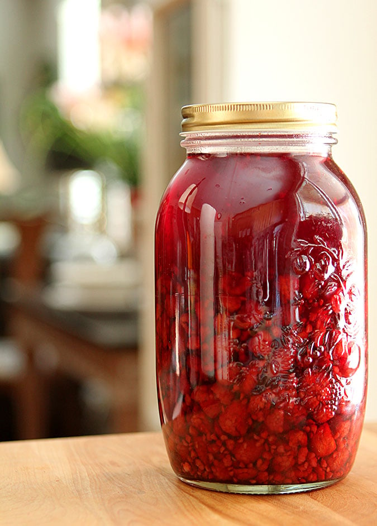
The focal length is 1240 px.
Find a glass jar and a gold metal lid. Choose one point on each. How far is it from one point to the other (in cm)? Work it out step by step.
Glass jar: pixel (261, 301), depth: about 55.6 cm
Gold metal lid: pixel (258, 115), depth: about 56.3 cm
Gap across the image: about 8.4 cm
Depth gap = 56.3 - 55.6 = 0.7 cm
Total distance = sqrt(gap across the image^2 + depth gap^2) = sqrt(8.4^2 + 0.7^2) = 8.4 cm
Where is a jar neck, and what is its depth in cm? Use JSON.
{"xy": [260, 142], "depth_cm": 57.1}
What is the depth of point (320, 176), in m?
0.575
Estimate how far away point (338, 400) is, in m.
0.576
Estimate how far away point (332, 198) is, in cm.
57.0
